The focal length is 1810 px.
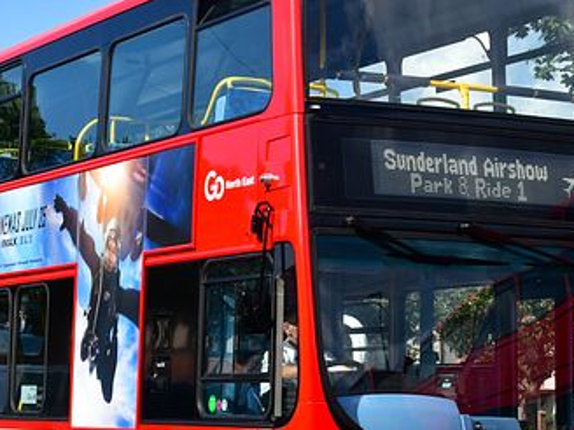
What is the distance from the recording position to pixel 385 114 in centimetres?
1138

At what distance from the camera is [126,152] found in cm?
1351

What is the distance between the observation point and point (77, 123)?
47.5ft

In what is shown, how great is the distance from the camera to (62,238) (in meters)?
14.4

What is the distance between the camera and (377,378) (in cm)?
1106

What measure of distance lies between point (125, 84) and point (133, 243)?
1.34 metres

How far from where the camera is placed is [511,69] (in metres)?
12.0

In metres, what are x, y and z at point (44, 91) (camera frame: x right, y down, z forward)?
(-2.02, -1.02, 15.19)

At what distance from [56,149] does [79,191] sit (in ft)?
2.52

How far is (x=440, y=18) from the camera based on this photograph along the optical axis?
11948 millimetres

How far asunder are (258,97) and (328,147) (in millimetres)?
771

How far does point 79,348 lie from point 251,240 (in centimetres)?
282

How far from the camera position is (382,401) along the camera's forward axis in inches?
433

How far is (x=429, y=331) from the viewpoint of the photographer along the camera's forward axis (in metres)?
11.2

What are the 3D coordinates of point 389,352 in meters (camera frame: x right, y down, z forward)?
(0.63, 0.84, 11.10)

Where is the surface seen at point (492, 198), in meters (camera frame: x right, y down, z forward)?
(1.31, -0.11, 11.56)

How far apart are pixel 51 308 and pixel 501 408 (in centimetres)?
457

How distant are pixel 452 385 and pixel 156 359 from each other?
2471 mm
